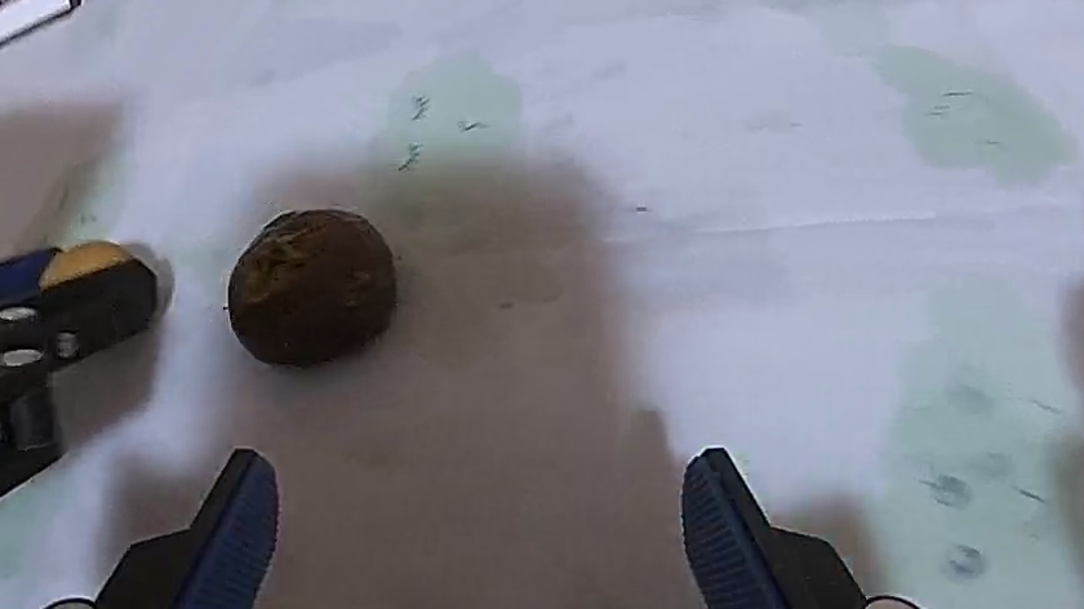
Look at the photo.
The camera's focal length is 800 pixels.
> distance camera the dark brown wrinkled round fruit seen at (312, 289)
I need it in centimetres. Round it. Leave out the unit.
16
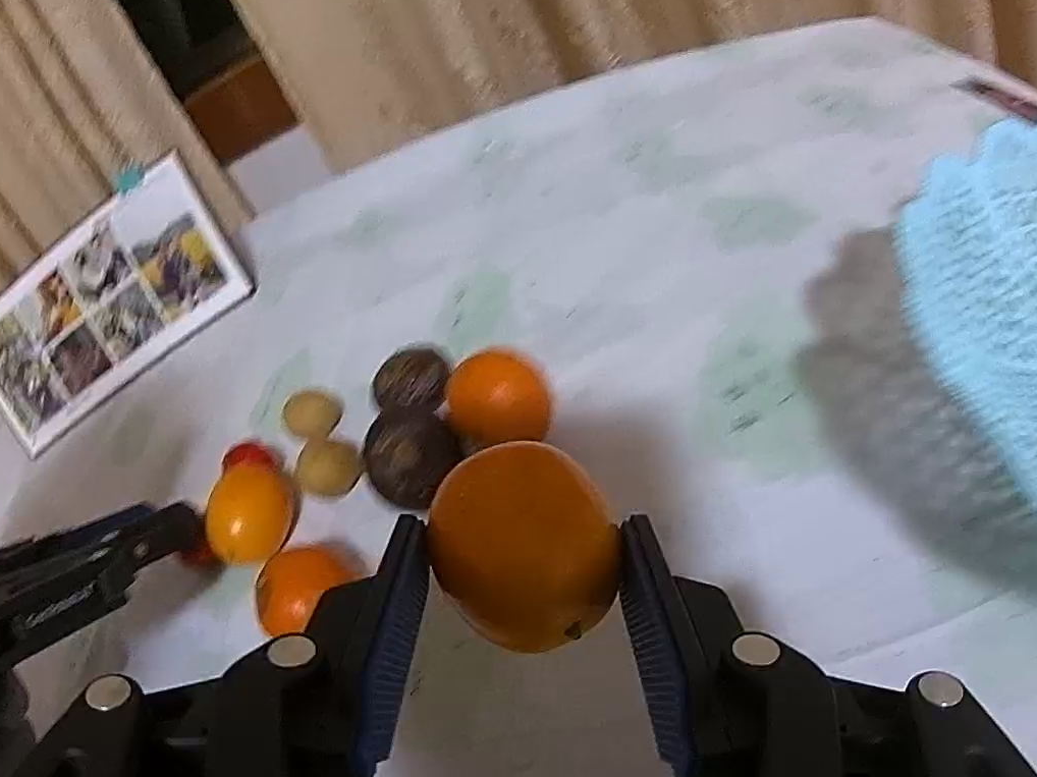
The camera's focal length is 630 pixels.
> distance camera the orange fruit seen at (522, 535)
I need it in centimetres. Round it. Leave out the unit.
11
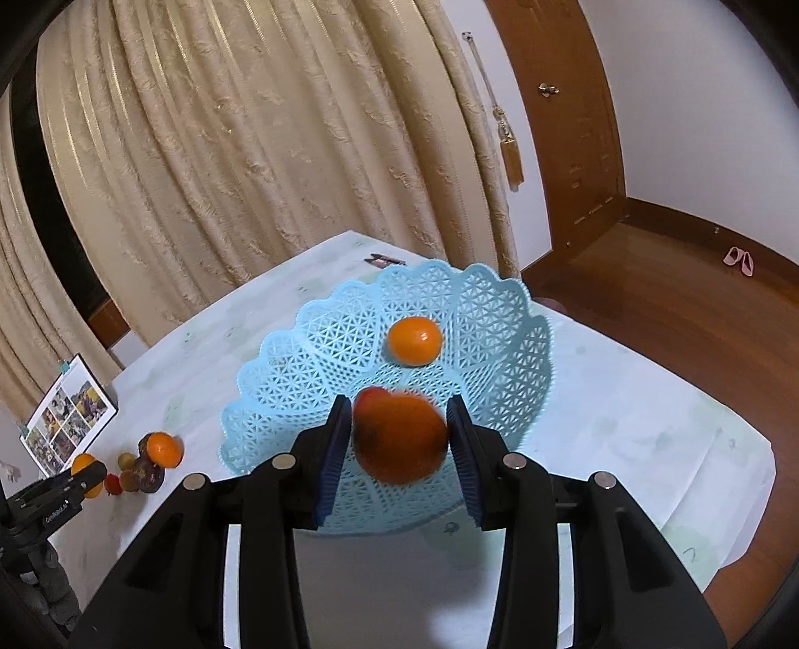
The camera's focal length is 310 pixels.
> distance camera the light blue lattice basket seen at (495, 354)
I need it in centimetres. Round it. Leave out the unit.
19
